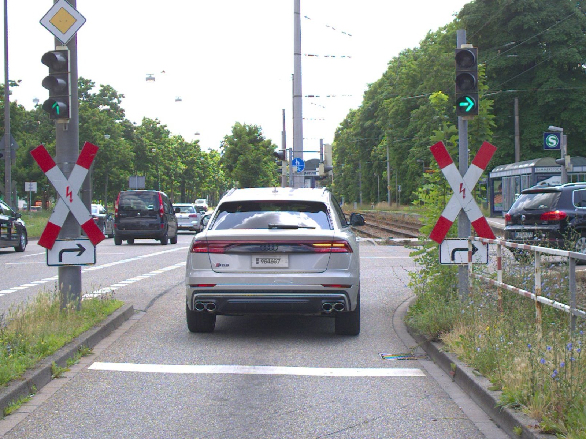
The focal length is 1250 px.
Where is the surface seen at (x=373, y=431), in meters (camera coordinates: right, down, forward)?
(0.56, 1.45, 8.68)

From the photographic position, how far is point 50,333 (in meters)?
12.7

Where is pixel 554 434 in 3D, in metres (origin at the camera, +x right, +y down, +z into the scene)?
(1.57, 1.29, 7.55)

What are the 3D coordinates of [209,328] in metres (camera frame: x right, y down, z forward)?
(-0.94, 1.22, 14.17)

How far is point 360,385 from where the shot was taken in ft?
36.2

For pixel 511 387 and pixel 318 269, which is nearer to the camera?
pixel 511 387

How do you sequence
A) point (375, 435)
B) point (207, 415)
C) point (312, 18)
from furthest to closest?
point (312, 18), point (207, 415), point (375, 435)

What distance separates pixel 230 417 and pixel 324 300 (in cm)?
442

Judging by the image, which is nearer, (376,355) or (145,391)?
(145,391)

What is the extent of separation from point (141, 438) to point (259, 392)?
2.21 m

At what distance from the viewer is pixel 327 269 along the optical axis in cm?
1343

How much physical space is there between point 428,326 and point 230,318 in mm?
2373

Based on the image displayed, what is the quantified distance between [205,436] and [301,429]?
770 mm

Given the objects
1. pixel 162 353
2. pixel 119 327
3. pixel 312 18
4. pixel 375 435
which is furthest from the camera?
pixel 312 18

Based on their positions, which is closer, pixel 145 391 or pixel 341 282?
pixel 145 391

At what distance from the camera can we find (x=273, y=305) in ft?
43.9

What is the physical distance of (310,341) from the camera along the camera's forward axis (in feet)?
45.7

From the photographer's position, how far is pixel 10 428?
8.38m

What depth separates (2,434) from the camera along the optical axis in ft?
27.1

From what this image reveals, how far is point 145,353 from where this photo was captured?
500 inches

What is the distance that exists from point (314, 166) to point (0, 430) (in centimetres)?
4207

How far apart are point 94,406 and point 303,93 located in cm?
4134

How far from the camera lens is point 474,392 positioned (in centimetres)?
1044
